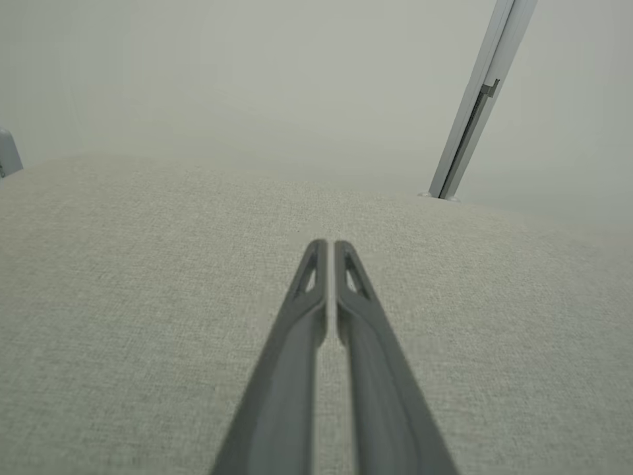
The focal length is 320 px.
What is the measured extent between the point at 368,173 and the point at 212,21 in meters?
0.42

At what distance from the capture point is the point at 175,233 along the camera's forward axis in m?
0.29

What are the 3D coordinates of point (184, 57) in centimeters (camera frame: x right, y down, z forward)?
(-25.3, -34.8, 62.1)

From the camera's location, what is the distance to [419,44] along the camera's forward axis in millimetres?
569

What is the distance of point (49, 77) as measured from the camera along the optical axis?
0.67m

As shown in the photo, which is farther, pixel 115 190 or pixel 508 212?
pixel 508 212

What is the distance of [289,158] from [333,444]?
626 mm

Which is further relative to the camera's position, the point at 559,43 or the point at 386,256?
the point at 559,43

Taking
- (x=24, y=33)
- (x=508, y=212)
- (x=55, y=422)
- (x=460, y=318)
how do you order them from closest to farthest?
1. (x=55, y=422)
2. (x=460, y=318)
3. (x=508, y=212)
4. (x=24, y=33)

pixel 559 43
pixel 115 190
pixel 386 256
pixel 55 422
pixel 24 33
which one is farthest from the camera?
pixel 24 33

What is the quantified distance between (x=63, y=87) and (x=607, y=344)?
3.150 ft

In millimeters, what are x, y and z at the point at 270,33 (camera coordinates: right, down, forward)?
(-86, -376, 585)

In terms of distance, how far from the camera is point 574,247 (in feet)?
1.19

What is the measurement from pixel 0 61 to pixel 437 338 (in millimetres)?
952

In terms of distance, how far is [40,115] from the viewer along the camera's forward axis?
0.71 m

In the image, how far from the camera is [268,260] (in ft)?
0.90

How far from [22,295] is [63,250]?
0.05 m

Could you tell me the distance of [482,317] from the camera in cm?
24.4

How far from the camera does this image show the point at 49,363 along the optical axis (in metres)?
0.18

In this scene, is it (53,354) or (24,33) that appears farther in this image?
(24,33)

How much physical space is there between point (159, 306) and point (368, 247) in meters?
0.18

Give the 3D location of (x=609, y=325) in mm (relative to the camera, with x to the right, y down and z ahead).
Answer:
(249, 76, 251)

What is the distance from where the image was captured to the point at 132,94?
672 mm
